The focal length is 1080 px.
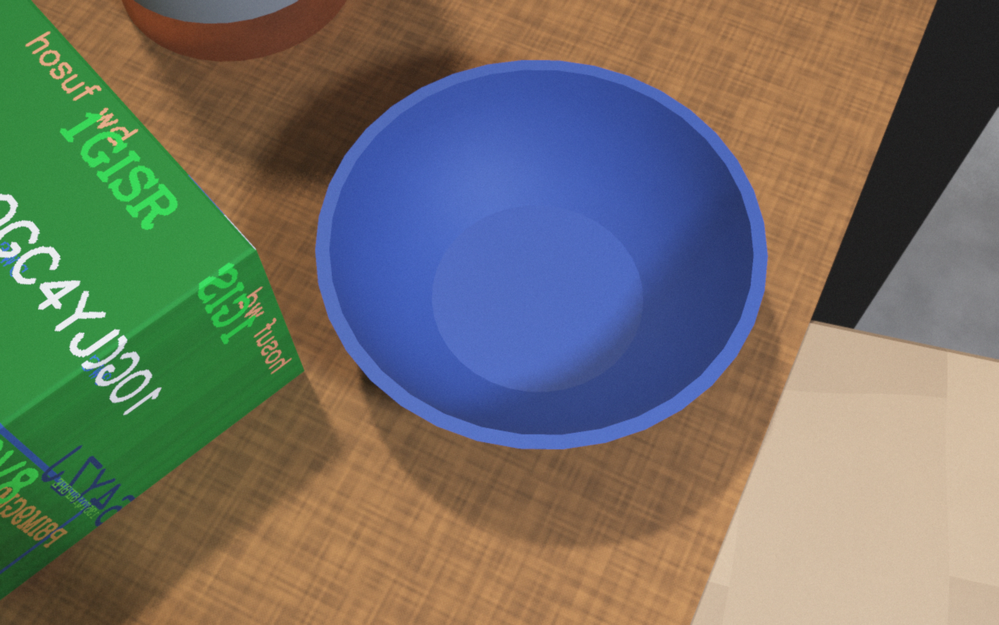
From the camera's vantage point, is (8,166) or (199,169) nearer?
(8,166)

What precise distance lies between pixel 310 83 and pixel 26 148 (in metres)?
0.094

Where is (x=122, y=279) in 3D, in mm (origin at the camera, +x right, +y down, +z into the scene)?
(-69, -6, 198)

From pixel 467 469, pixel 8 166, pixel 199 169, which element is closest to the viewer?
pixel 8 166

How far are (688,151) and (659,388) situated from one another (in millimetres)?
57

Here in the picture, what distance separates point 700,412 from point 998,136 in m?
1.019

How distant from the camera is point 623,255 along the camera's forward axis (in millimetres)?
262

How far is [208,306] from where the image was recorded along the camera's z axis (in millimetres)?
204

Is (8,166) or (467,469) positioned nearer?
(8,166)

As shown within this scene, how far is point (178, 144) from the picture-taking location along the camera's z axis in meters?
0.282

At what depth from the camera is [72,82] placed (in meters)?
0.219

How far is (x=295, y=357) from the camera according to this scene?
0.799 ft

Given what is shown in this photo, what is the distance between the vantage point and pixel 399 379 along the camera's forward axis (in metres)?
0.226

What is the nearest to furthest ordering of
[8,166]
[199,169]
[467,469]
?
[8,166]
[467,469]
[199,169]

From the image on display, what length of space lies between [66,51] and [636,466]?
0.491 ft

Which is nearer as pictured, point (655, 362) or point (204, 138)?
point (655, 362)

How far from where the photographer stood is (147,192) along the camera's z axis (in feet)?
0.679

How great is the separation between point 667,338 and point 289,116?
0.384ft

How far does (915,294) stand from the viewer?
3.416 ft

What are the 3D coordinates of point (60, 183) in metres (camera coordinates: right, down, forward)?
(-0.084, -0.025, 0.208)

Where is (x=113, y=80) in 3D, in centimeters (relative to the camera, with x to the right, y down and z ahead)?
(-10.4, -6.2, 29.1)

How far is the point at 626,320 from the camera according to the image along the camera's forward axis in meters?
0.254

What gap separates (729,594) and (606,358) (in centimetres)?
5.8
